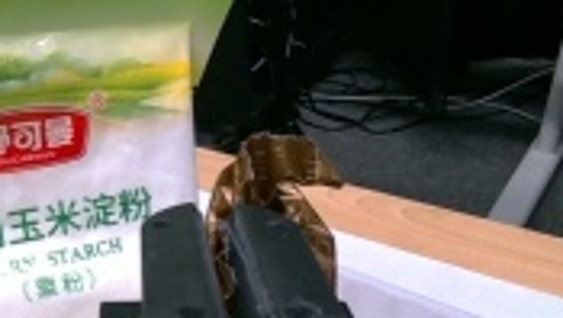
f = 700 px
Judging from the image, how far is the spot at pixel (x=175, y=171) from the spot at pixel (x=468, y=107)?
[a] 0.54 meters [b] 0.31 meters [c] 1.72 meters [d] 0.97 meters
[c]
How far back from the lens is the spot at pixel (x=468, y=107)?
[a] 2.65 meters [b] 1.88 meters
[b]
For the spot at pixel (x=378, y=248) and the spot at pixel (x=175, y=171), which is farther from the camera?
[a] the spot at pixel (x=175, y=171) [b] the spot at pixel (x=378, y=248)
[b]
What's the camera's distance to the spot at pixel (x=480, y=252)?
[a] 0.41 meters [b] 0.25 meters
[a]
